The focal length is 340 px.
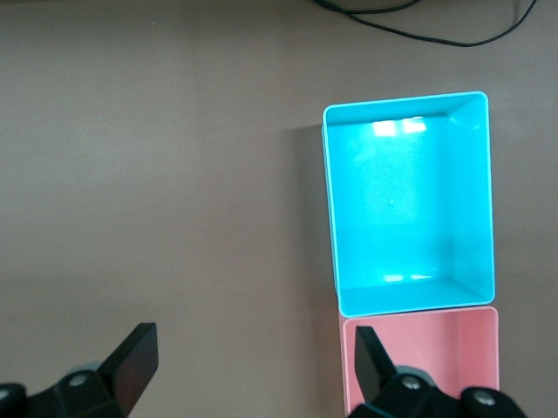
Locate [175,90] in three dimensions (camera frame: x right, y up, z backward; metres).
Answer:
(-0.184, 0.210, -0.587)

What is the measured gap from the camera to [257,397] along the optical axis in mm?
638

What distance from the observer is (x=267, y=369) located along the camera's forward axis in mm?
633

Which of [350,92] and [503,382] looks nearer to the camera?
[350,92]

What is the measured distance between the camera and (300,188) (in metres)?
0.602

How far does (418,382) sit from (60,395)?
0.355 ft

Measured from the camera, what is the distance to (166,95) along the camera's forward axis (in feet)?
1.928

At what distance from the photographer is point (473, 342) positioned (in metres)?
0.582

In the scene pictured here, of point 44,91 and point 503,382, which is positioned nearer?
point 44,91

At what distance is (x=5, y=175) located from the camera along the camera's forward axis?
60.1 centimetres

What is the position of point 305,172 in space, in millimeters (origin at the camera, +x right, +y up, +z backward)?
(43, 67, -600)

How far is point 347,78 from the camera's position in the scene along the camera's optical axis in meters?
0.585

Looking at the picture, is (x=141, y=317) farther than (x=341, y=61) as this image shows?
Yes

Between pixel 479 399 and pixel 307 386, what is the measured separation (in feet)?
1.997

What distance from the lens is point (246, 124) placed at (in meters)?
0.592

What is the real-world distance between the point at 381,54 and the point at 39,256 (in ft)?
2.340

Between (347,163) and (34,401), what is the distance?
0.550 meters
